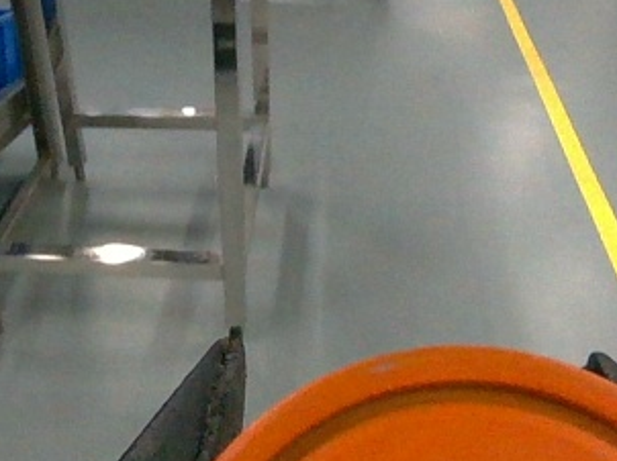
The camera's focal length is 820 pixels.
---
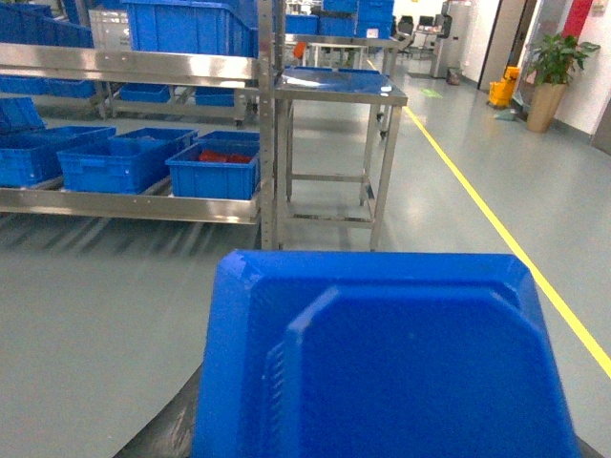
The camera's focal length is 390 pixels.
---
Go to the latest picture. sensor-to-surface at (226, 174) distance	158.2 cm
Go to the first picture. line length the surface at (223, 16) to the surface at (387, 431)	117.0 cm
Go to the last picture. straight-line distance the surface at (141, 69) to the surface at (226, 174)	47.5 cm
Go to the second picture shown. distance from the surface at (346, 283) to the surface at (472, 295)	2.2 cm
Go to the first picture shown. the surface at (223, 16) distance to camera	118.6 cm
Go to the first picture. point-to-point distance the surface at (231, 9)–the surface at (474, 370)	117.5 cm
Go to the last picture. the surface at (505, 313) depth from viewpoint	6.5 cm
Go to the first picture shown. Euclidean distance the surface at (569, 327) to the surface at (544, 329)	5.1 cm
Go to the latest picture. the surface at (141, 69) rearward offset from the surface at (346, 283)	125.9 cm
